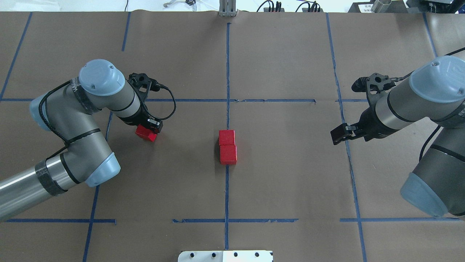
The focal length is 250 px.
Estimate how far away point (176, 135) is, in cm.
85.4
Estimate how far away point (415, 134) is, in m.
0.856
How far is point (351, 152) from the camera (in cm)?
82.9
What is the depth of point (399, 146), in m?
0.842
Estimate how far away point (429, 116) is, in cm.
44.3
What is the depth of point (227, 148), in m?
0.782
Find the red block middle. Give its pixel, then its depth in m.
(226, 137), 0.794 m
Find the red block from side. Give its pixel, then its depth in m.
(228, 153), 0.779 m
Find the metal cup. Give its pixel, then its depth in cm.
(379, 6), 107.8 cm
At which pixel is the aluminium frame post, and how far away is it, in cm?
(227, 8), 99.2 cm
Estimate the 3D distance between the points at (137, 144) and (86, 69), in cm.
36.3
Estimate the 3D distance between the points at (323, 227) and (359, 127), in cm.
34.0
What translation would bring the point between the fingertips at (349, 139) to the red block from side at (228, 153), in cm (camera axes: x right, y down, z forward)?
-33.1, 4.5, 8.8
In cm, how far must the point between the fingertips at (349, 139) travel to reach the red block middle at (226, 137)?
35.2
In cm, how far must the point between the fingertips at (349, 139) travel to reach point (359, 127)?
11.5
